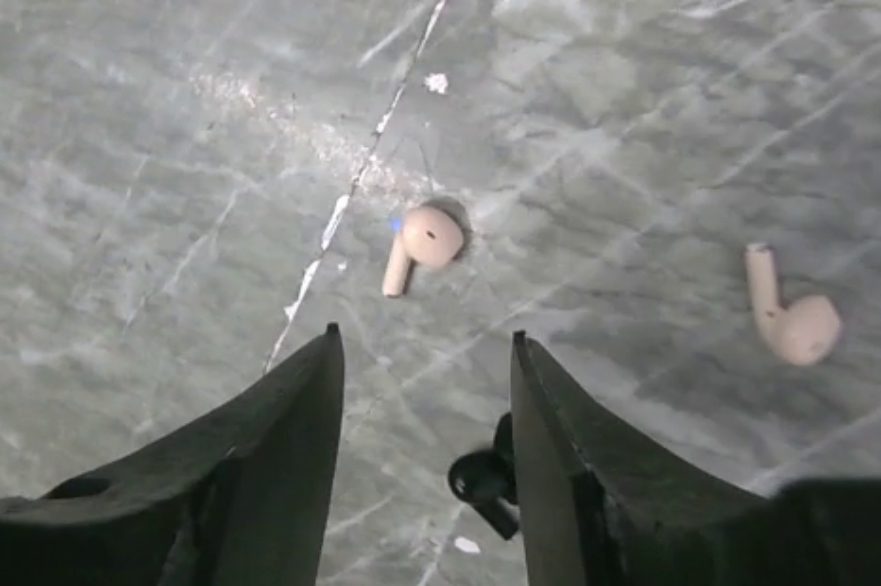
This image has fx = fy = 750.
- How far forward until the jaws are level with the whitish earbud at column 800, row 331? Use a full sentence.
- The whitish earbud at column 800, row 331 lies ahead of the gripper tips, along the gripper axis, by 2.1 cm.
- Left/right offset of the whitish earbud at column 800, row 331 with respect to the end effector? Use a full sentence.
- The left/right displacement of the whitish earbud at column 800, row 331 relative to the tool tip is 9.0 cm to the right.
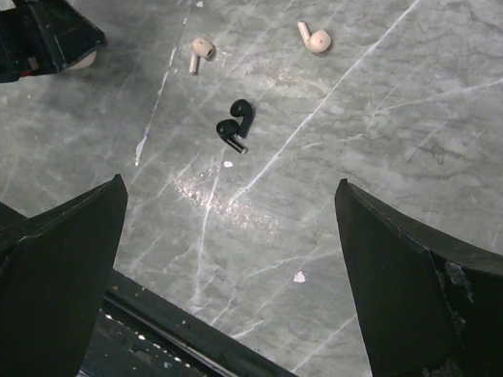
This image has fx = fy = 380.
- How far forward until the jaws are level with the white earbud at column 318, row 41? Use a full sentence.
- The white earbud at column 318, row 41 lies ahead of the gripper tips, along the gripper axis, by 16.2 cm.
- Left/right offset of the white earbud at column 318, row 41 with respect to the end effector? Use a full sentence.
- The left/right displacement of the white earbud at column 318, row 41 relative to the tool tip is 6.1 cm to the right.
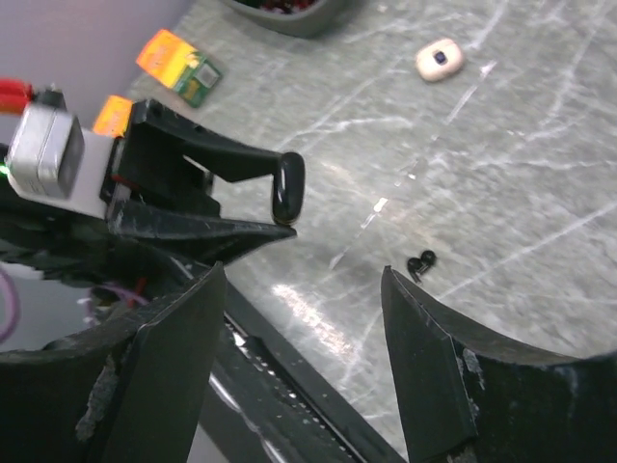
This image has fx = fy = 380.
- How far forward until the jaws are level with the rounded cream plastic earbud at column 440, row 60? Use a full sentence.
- The rounded cream plastic earbud at column 440, row 60 lies ahead of the gripper tips, along the gripper axis, by 37.5 cm.
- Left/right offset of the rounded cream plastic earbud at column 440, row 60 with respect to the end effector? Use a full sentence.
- The left/right displacement of the rounded cream plastic earbud at column 440, row 60 relative to the tool tip is 15.5 cm to the right.
